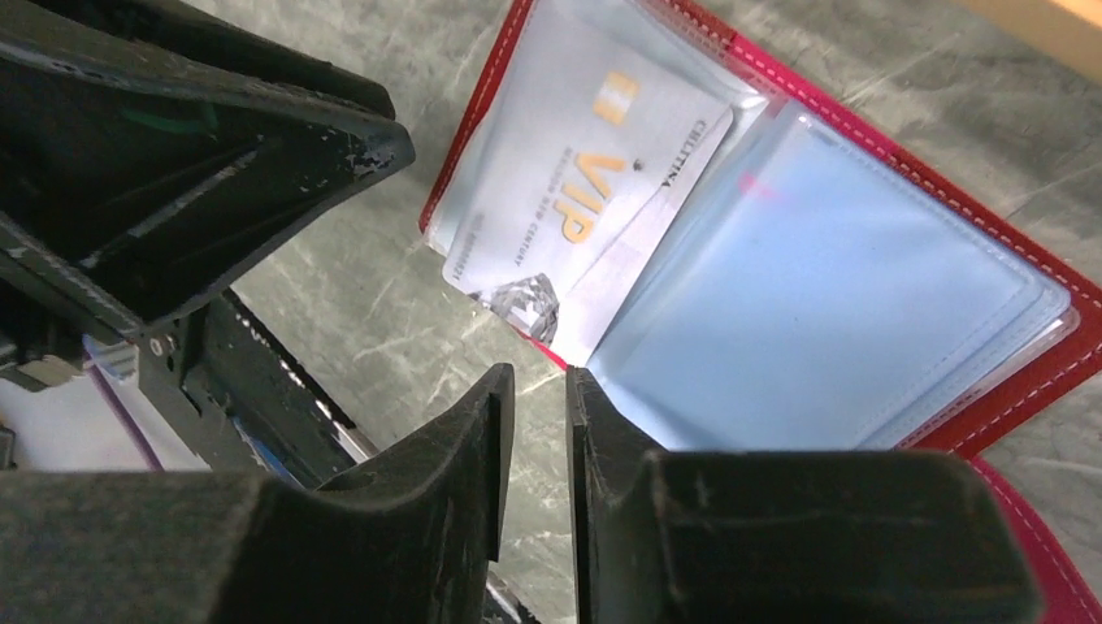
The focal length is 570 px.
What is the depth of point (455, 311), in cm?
20.3
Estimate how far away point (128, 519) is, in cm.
3.2
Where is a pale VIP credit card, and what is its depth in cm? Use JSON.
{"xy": [606, 133], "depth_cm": 14.2}
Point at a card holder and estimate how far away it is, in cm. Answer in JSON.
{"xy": [935, 337], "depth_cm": 11.7}
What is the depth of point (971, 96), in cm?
11.3
